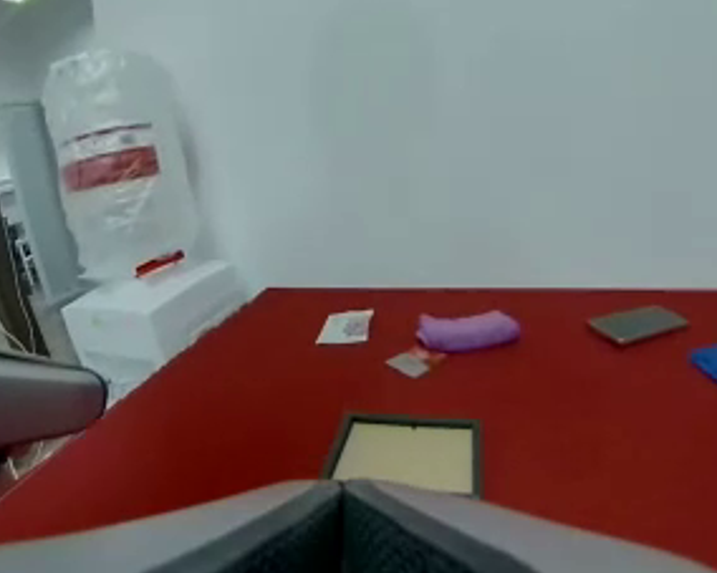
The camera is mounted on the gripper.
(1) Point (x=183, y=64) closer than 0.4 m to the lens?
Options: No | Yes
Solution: No
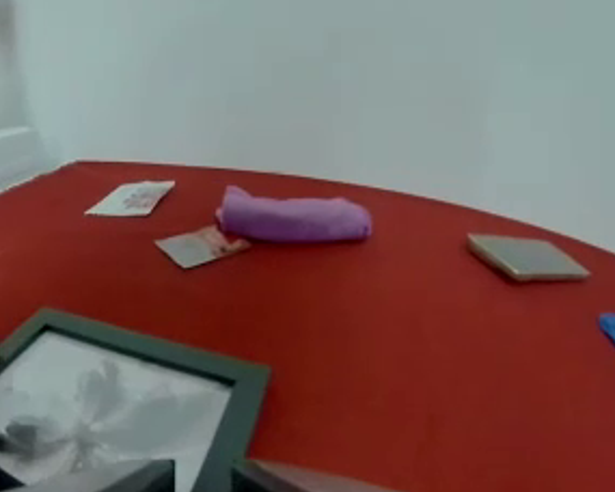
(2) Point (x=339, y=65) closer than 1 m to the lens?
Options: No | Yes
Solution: Yes
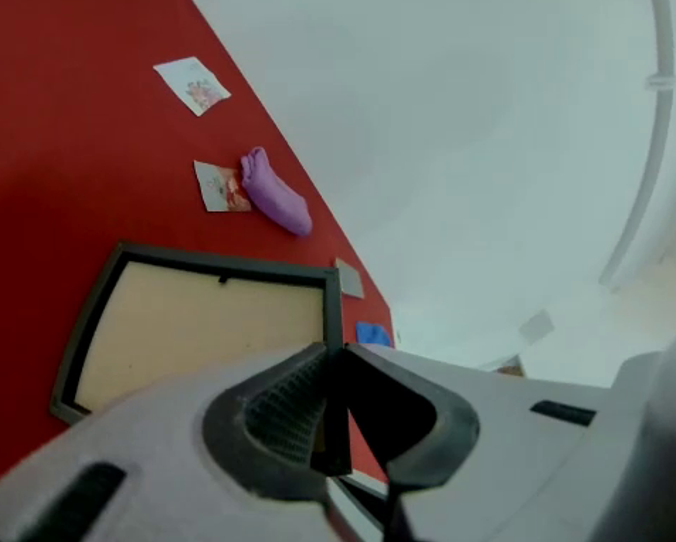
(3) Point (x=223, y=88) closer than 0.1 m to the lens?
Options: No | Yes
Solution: No
